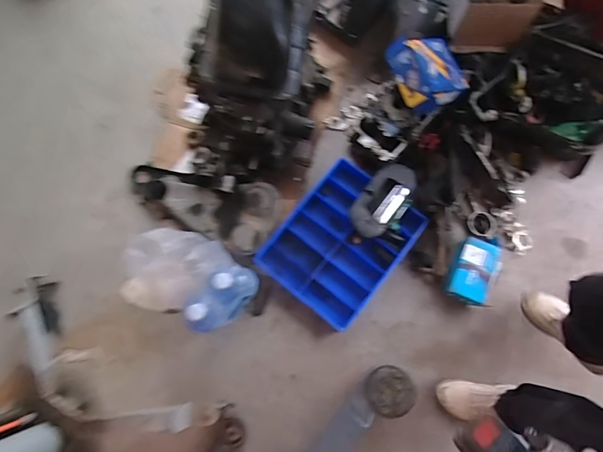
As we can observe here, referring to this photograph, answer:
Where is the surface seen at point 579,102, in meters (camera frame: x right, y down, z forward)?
(0.911, -0.406, 1.234)

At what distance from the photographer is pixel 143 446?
1045 millimetres

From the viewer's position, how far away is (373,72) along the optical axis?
53.60 inches

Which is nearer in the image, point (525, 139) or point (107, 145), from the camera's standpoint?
point (525, 139)

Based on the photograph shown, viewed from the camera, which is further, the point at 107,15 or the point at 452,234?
the point at 107,15

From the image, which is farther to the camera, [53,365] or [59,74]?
[59,74]

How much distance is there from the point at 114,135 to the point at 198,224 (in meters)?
0.49

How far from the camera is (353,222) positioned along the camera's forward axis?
1.11 m

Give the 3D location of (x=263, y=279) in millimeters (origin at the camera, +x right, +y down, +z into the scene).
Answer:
(-124, 174, 1220)

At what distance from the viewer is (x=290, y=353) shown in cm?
113.6

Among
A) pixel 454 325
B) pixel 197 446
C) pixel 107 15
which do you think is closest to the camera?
pixel 197 446

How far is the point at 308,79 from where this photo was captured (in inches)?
49.51

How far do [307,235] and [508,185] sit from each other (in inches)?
26.67

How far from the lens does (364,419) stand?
1.02 metres

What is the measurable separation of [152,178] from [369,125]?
73.7 centimetres

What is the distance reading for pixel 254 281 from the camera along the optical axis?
113.8cm

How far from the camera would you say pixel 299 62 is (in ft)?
2.98

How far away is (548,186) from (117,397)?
1493 millimetres

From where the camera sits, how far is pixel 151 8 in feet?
4.84

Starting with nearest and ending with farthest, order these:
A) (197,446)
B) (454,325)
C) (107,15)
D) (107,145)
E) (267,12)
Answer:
(267,12) < (197,446) < (454,325) < (107,145) < (107,15)

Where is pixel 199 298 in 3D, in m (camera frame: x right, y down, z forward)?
(-0.253, 0.179, 0.933)

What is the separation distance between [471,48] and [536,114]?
31.3 centimetres

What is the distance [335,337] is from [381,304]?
177 millimetres
